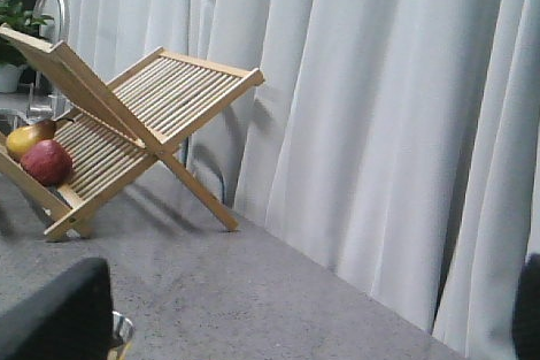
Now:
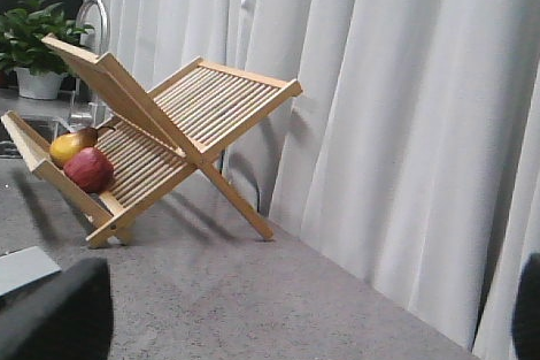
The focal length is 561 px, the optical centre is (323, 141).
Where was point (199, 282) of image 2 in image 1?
[161, 273]
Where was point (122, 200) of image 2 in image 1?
[81, 193]
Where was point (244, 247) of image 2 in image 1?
[208, 238]
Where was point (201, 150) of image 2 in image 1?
[162, 140]
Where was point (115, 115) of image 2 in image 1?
[74, 107]
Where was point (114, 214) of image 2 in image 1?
[73, 207]
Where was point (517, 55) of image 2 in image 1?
[472, 42]
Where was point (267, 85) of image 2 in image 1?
[229, 75]
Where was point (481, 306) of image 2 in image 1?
[441, 289]
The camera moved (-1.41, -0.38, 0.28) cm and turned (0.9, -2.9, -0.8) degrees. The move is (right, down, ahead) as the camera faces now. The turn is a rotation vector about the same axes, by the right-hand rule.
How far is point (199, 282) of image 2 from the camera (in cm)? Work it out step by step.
In image 1: (161, 273)
Lens distortion: small
Without the rotation = (161, 273) rotated by (-0.9, 2.9, 0.8) degrees = (189, 278)
Disparity in x = 189 - 199 = -10 px
Pixels from centre = 189 - 323 = -134 px
Depth = (focal length · move right - pixels from centre · move ahead) / disparity = (561 · (-1.41) - (-134) · 0.28) / (-10) = (-791.01 - (-37.52)) / (-10) = -753.49 / (-10) = 75.3 cm
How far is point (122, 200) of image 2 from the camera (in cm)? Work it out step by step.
In image 1: (81, 193)
Lens distortion: small
Without the rotation = (81, 193) rotated by (-0.9, 2.9, 0.8) degrees = (113, 198)
Disparity in x = 113 - 122 = -9 px, too small to triangulate
Depth by eye ≈ 86.2 cm
